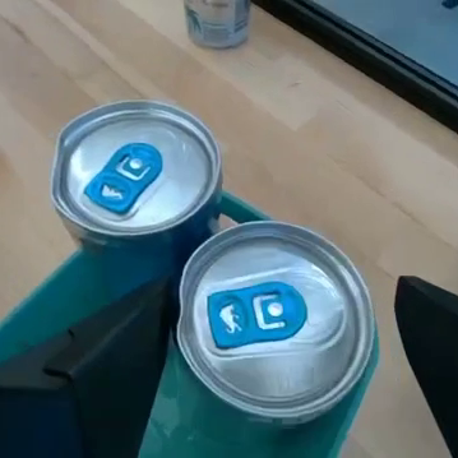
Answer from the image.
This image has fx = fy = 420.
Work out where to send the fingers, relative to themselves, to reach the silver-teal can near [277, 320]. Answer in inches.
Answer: 0.2 in left, 0.2 in down and 0.2 in back.
